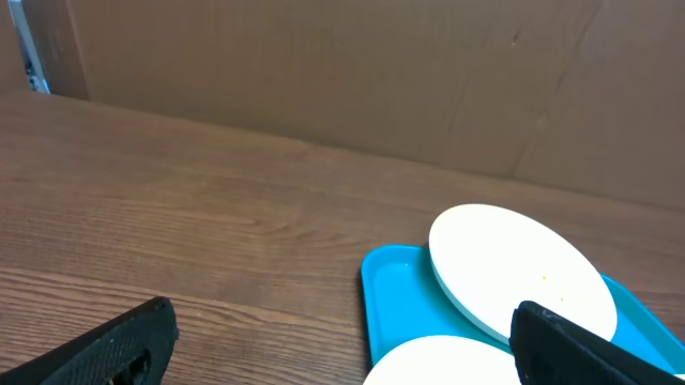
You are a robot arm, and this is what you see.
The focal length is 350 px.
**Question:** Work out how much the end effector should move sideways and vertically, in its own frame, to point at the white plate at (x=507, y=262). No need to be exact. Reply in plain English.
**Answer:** Shift 18 centimetres right and 17 centimetres down.

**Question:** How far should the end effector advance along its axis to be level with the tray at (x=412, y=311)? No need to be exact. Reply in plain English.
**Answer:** Approximately 17 centimetres.

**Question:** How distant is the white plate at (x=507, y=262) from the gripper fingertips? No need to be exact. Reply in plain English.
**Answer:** Around 34 centimetres to the white plate at (x=507, y=262).

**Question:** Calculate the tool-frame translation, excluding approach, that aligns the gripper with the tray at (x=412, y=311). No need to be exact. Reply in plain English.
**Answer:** The gripper should go 6 centimetres right and 16 centimetres down.

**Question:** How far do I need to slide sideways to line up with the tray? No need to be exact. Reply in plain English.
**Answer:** Looks like 6 centimetres right.

